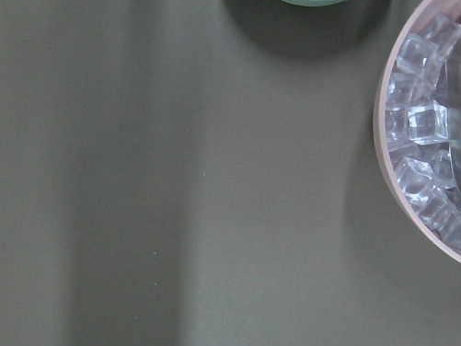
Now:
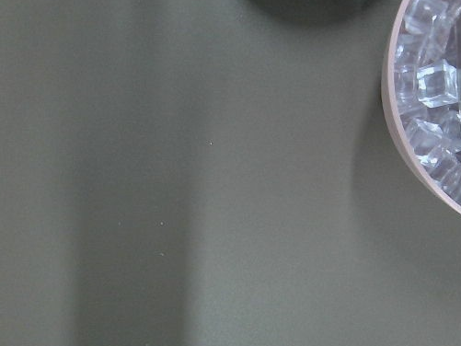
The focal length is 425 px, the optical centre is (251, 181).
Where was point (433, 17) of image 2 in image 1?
[424, 60]
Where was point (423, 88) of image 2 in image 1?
[414, 126]
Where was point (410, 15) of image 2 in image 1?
[401, 55]
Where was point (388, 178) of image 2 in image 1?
[380, 210]
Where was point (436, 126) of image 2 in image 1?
[427, 165]
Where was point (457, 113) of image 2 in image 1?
[447, 152]
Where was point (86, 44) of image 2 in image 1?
[81, 74]
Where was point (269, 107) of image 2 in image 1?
[262, 138]
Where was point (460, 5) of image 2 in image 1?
[451, 45]
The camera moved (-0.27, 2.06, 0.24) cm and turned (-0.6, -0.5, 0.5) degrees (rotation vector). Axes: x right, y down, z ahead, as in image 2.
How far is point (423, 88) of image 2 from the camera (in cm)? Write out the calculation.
Same point in image 1: (414, 126)
Lens distortion: small
With the camera's turn undone = (414, 126) rotated by (0.6, 0.5, -0.5) degrees = (418, 120)
Parallax in y = 120 - 88 = 32 px
Pixels from centre = 120 - 181 = -61 px
Depth = (focal length * move down - pixels from centre * move ahead) / parallax = (425 * 2.06 - (-61) * 0.24) / 32 = (875.5 - (-14.64)) / 32 = 890.14 / 32 = 27.8 cm
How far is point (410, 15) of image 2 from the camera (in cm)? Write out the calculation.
Same point in image 1: (401, 55)
Lens distortion: small
With the camera's turn undone = (401, 55) rotated by (0.6, 0.5, -0.5) degrees = (405, 48)
Parallax in y = 48 - 15 = 33 px
Pixels from centre = 48 - 181 = -133 px
Depth = (focal length * move down - pixels from centre * move ahead) / parallax = (425 * 2.06 - (-133) * 0.24) / 33 = (875.5 - (-31.92)) / 33 = 907.42 / 33 = 27.5 cm
